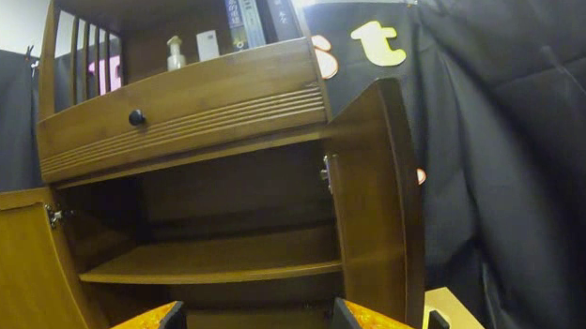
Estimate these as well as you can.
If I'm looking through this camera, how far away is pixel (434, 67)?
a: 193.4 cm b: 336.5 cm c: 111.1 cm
c

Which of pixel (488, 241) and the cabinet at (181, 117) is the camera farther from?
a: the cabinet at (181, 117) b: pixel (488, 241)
b

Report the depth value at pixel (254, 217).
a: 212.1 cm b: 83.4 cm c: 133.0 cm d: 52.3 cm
b

